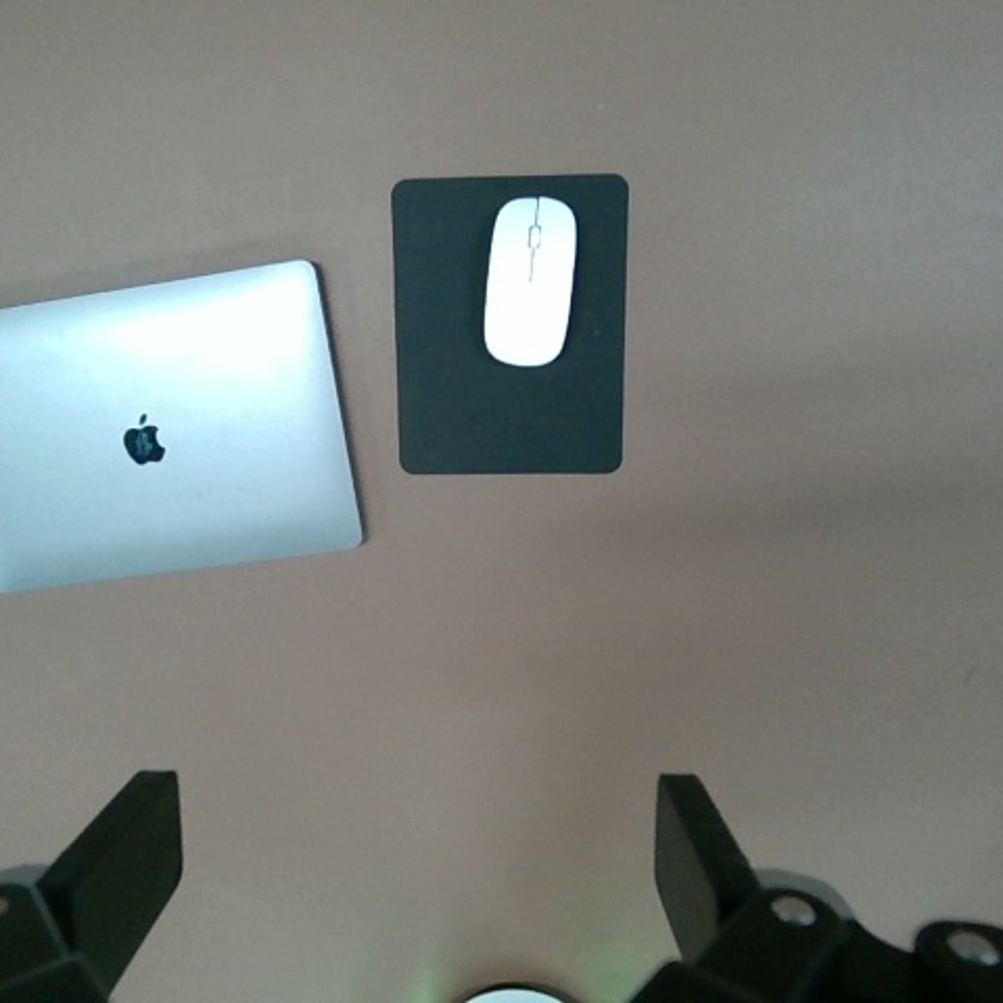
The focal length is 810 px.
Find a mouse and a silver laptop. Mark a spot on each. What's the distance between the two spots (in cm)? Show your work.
Mouse: pixel (533, 245), depth ≈ 54.7 cm
Silver laptop: pixel (149, 429), depth ≈ 59.9 cm
Offset in the image plane ≈ 30.5 cm
Depth offset = 59.9 - 54.7 = 5.2 cm
Total distance = sqrt(offset in the image plane^2 + depth offset^2) = sqrt(30.5^2 + 5.2^2) = 30.9 cm
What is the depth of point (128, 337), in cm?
58.5
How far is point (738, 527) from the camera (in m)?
0.604
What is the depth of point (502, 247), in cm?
55.0
